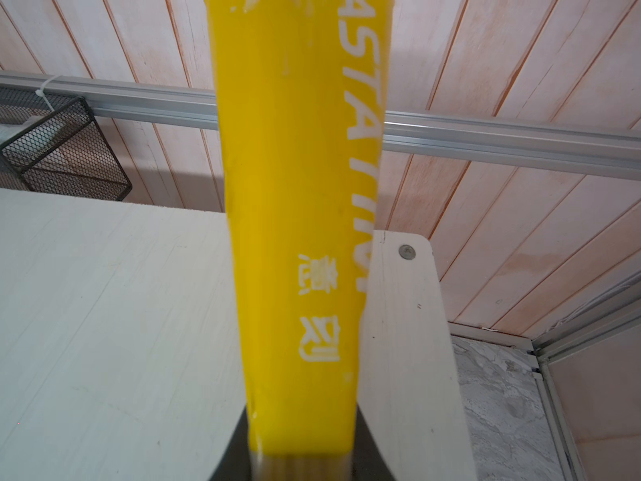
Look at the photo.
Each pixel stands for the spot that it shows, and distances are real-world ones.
Report the point-to-point distance between the point at (492, 178) and the point at (63, 364).

43.9 centimetres

Need the farther of the point at (569, 215) and the point at (522, 360) from the camera.

the point at (522, 360)

Looking at this photo, what's the depth of the point at (563, 357)?

52.3 centimetres

